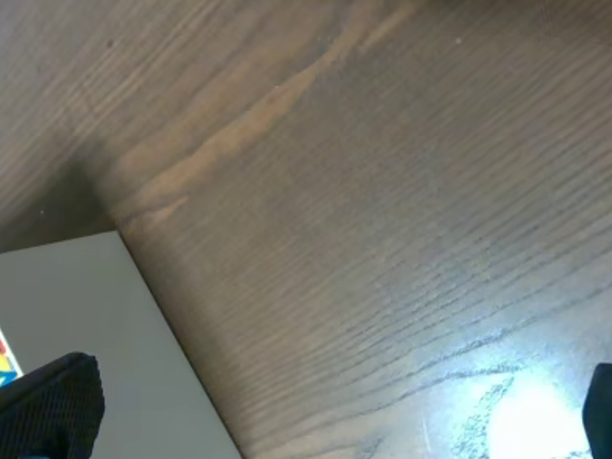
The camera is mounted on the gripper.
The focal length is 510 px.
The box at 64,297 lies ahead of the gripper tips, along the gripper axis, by 0.164 meters.
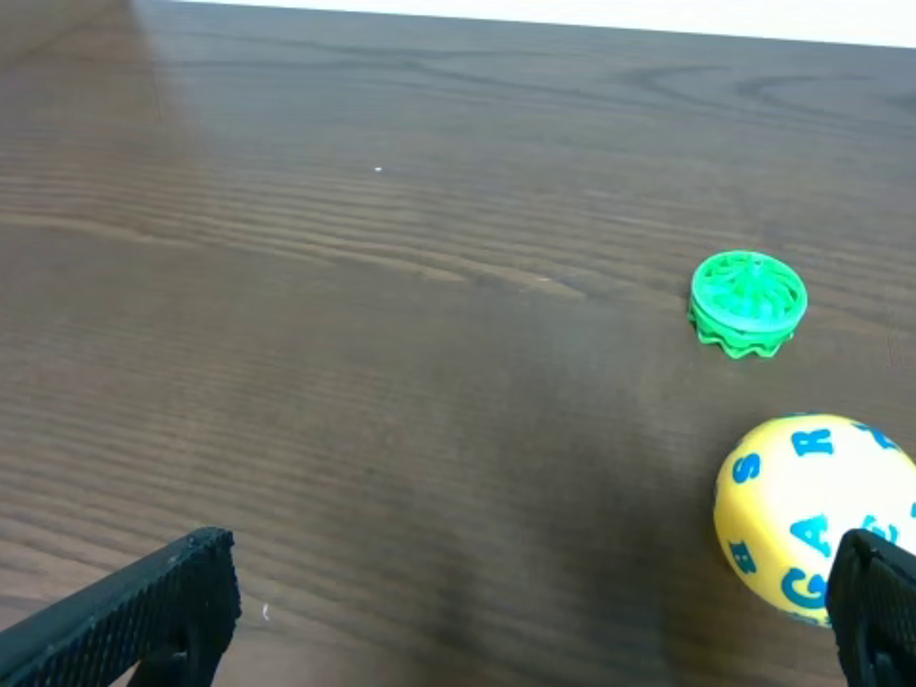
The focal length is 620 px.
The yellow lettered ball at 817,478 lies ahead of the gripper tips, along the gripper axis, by 0.072 meters.
